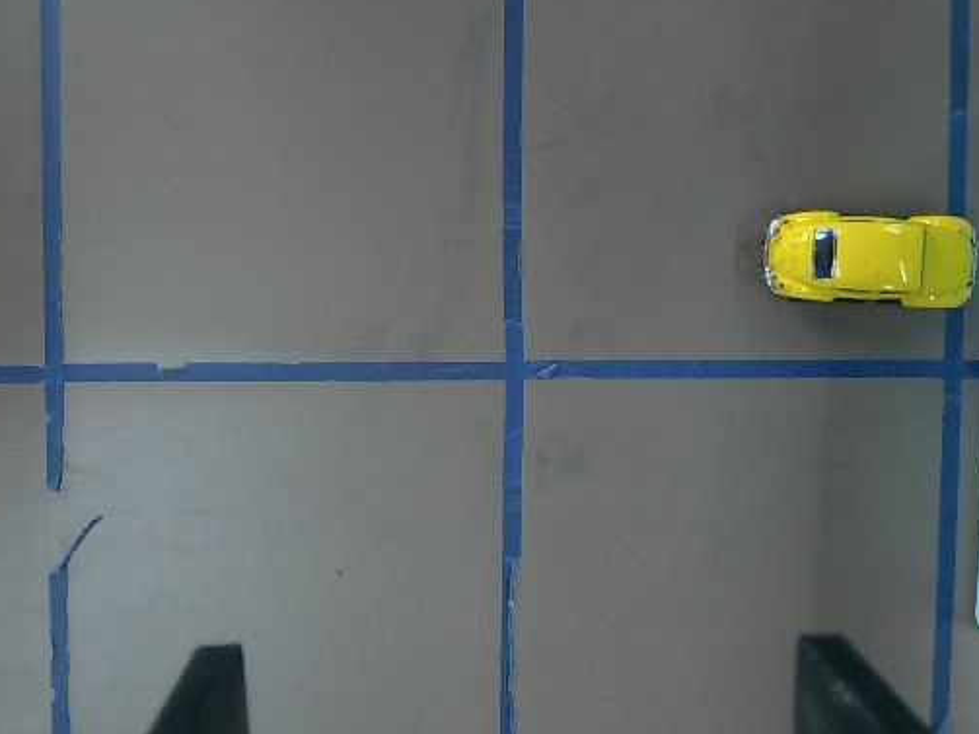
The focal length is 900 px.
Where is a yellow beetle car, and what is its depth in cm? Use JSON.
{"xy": [826, 256], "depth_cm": 45.1}
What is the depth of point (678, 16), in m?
0.474
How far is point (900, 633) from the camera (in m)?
0.495
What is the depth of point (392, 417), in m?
0.485
